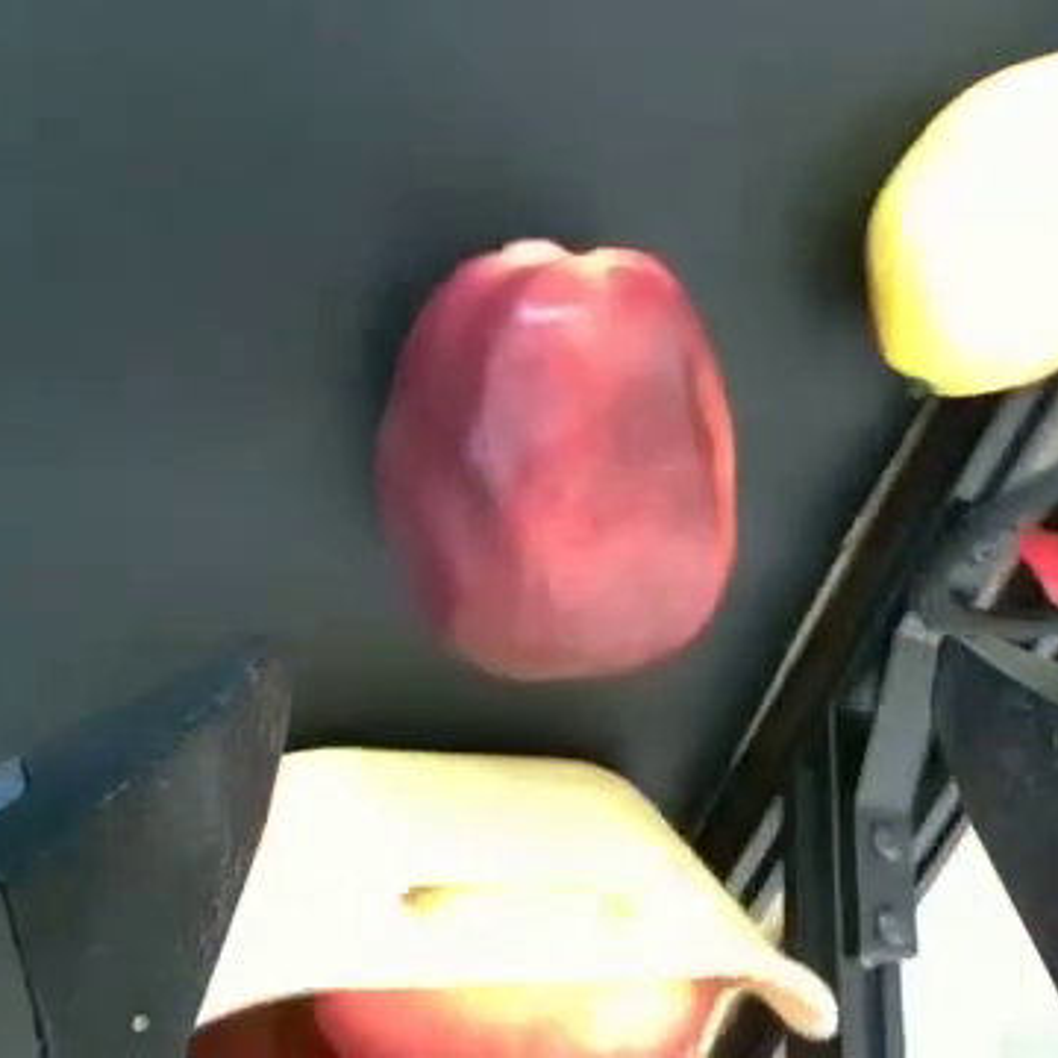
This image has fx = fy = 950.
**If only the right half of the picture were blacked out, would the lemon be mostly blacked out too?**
yes

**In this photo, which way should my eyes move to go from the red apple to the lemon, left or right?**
right

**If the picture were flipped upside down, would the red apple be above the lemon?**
yes

